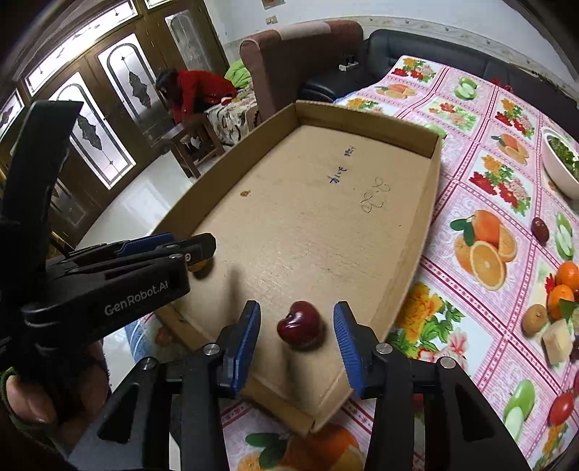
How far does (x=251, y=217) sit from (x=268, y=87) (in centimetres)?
121.1

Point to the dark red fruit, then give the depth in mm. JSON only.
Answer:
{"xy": [300, 325], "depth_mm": 133}

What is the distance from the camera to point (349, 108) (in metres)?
0.239

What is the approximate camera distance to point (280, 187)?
0.756 feet

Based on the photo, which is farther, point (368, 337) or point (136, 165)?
point (136, 165)

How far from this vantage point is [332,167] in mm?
233

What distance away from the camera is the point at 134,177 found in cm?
227.2

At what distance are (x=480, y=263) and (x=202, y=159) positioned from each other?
196.1 centimetres

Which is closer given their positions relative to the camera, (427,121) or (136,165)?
(427,121)

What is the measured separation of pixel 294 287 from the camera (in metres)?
0.170

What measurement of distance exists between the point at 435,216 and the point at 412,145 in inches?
4.12

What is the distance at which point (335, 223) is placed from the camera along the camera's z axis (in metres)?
0.193

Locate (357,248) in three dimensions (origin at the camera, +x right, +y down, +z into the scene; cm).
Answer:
(5.1, -0.1, 17.8)

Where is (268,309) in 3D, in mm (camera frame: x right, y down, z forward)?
(-21, 46, 165)

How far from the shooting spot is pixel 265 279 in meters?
0.178

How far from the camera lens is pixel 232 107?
147.4cm

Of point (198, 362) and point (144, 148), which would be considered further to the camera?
point (144, 148)

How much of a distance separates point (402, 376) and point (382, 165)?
0.727 feet
